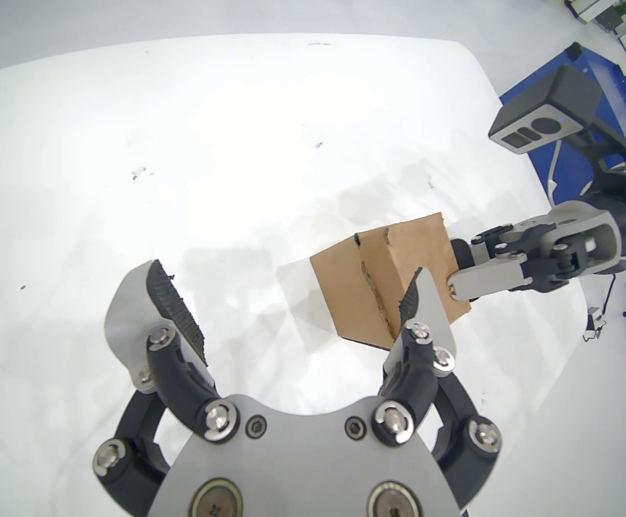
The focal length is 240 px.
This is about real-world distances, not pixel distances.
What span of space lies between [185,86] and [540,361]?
0.578 metres

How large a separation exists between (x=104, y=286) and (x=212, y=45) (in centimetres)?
25.6

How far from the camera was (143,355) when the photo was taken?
0.072 metres

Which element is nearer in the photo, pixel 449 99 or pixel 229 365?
pixel 229 365

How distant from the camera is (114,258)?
17.0 centimetres

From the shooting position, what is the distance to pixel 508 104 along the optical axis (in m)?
0.168

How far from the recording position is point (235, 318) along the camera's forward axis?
19.2cm

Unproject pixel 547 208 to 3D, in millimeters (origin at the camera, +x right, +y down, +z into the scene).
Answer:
(457, -107, 409)

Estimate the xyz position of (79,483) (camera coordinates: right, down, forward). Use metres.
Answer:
(-0.152, 0.148, 0.136)

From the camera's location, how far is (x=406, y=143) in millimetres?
301

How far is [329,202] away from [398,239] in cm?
11.3

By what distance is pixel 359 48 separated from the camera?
0.303 m

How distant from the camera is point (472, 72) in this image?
398 millimetres

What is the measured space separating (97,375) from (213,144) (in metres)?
0.206

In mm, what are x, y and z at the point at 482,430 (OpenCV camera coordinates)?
(52, 49, 64)

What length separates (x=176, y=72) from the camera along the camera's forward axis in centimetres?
21.0

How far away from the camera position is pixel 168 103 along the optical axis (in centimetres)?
20.3

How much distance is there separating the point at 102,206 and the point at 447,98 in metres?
0.475

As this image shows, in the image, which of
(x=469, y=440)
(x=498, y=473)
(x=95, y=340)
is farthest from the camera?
(x=498, y=473)

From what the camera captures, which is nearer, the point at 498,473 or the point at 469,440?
the point at 469,440

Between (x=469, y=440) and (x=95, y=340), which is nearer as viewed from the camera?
(x=469, y=440)

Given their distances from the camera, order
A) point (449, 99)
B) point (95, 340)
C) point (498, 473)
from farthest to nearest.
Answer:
point (449, 99)
point (498, 473)
point (95, 340)

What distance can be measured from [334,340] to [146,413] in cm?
17.1
